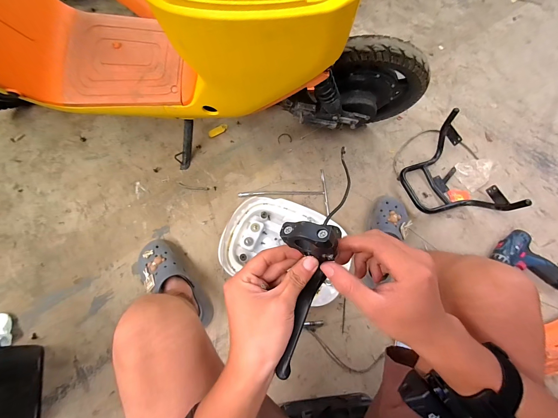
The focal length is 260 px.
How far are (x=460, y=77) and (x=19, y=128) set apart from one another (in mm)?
1657

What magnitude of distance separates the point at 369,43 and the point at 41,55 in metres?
0.806

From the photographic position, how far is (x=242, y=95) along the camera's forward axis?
1.967ft

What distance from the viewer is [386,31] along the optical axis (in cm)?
116.8

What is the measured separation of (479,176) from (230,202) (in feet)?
2.701

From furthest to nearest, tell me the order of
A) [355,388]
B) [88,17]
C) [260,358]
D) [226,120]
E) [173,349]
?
[226,120] → [88,17] → [355,388] → [173,349] → [260,358]

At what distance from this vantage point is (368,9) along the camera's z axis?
1.198 m

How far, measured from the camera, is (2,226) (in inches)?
29.17

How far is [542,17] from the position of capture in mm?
1210

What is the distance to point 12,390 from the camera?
516mm

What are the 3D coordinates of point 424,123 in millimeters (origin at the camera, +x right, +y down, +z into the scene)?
(530, -313, 938)

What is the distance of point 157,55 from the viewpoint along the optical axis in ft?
2.235

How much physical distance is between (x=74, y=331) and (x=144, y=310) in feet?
1.801

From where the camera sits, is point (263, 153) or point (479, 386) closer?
point (479, 386)

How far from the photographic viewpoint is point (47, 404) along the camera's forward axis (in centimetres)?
59.3

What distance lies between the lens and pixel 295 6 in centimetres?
35.1

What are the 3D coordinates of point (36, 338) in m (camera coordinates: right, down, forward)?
(-0.594, 0.318, 0.632)

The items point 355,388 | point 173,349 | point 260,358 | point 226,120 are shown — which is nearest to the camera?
point 260,358

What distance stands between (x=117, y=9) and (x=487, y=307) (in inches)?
67.62

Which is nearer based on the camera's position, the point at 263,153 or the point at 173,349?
the point at 173,349

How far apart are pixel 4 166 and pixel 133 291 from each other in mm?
626

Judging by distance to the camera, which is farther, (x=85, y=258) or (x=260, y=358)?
(x=85, y=258)

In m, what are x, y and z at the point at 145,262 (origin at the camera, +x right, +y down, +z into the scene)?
(-0.351, 0.141, 0.676)
